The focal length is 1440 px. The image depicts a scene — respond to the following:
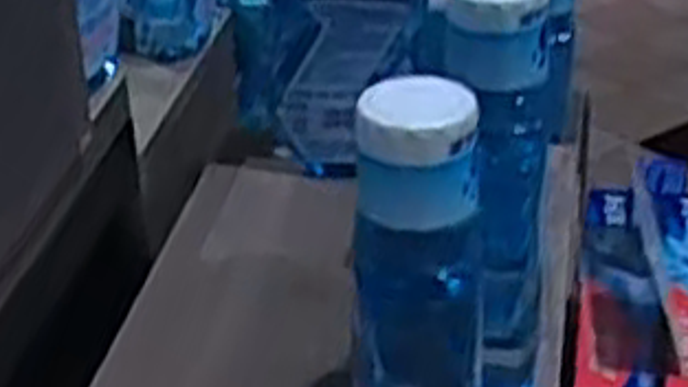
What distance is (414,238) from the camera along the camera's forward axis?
17.37 inches

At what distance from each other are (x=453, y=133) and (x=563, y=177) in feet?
1.158

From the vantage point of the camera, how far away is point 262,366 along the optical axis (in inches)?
24.95

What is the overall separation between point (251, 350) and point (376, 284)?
203 mm

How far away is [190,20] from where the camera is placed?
798mm

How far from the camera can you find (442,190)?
0.436 m

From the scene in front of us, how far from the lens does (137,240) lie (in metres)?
0.690

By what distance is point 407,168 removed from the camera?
1.397 feet

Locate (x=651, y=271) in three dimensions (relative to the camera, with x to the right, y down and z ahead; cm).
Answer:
(17.8, 4.5, 84.0)

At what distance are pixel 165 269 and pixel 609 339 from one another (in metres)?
0.256

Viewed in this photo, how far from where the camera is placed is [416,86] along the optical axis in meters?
0.430

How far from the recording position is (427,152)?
1.386 ft

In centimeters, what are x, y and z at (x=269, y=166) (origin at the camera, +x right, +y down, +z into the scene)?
(-4.1, -1.5, 79.3)

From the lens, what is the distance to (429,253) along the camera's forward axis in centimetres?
44.5

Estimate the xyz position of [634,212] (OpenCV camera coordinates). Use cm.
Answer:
(18.1, 1.2, 90.6)
